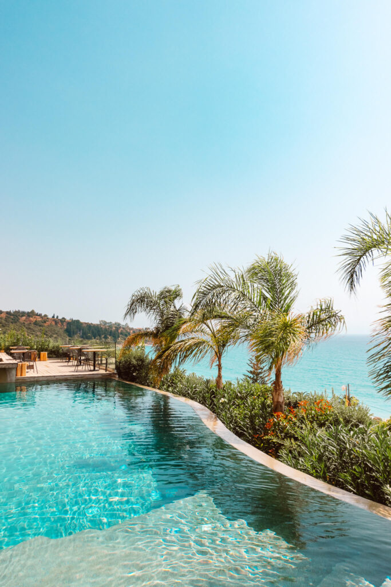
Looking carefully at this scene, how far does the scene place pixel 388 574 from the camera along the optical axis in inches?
101

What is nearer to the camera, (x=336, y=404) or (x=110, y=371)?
(x=336, y=404)

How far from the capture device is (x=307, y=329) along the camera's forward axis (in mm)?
6934

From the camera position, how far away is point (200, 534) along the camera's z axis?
126 inches

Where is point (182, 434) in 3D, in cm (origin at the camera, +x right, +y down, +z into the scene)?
(-26, 283, 643)

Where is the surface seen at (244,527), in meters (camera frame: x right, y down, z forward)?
(0.50, 2.40, 3.29)

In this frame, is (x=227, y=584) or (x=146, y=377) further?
(x=146, y=377)

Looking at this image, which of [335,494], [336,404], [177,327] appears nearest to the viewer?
[335,494]

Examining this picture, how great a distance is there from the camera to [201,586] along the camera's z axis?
246 centimetres

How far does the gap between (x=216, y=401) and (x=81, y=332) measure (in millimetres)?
41833

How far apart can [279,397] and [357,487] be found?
103 inches

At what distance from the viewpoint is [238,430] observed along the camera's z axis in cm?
681

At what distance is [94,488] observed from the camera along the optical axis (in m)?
4.22

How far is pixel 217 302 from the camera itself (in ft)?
26.1

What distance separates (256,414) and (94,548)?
170 inches

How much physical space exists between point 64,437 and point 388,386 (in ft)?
18.8

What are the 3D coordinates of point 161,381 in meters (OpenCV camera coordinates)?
(-1.18, 3.01, 10.97)

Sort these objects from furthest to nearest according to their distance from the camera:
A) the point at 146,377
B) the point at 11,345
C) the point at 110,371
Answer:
the point at 11,345
the point at 110,371
the point at 146,377

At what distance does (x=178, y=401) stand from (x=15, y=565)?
6.72 metres

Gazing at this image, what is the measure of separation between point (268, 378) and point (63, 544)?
4.96 meters

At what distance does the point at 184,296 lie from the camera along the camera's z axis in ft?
38.9

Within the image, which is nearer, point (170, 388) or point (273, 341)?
point (273, 341)

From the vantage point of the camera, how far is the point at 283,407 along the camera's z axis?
21.3ft
